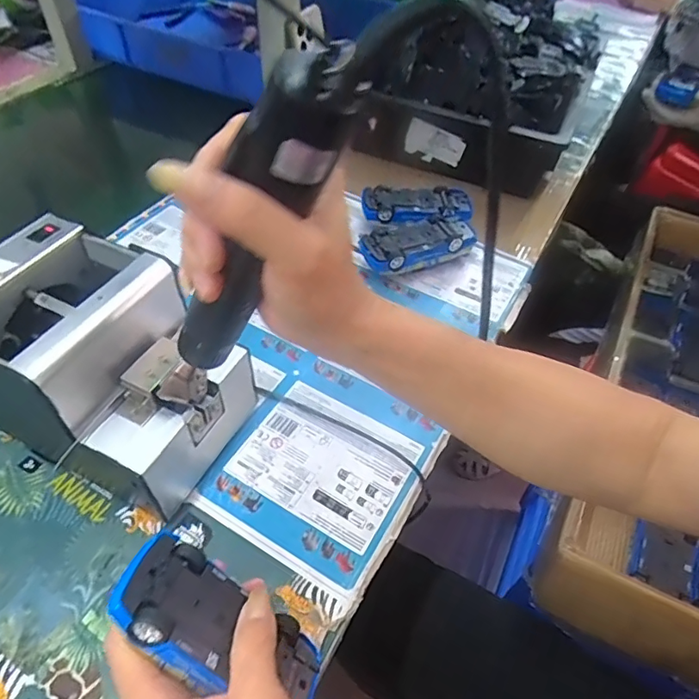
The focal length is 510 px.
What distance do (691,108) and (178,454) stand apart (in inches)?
28.60

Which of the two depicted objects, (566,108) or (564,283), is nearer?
(566,108)

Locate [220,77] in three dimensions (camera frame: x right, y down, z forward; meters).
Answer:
(-0.231, -0.488, 0.923)

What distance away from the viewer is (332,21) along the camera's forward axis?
1113mm

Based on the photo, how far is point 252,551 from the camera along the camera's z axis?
15.06 inches

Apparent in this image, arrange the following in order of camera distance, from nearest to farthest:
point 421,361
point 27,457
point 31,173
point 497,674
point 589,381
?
1. point 421,361
2. point 589,381
3. point 27,457
4. point 497,674
5. point 31,173

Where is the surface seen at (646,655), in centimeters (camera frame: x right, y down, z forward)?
(26.2, 27.1, 45.4)

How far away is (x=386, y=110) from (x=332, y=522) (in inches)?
21.50

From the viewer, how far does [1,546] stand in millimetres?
378

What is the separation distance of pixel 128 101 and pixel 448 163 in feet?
2.262

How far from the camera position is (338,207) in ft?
0.813

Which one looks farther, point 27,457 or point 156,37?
point 156,37

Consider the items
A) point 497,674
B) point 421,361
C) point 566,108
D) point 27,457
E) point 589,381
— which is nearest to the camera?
point 421,361

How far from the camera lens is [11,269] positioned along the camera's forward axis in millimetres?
353

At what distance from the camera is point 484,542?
110.7 cm

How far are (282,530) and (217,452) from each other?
3.39 inches

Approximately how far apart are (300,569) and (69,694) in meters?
0.159

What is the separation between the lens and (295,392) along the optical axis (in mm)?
471

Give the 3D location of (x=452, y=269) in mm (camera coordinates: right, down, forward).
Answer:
(118, -92, 591)

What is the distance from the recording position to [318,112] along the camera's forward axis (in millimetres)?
187

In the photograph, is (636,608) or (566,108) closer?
(636,608)

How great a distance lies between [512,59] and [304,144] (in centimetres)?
67.5

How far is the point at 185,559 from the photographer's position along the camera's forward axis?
29.0 centimetres
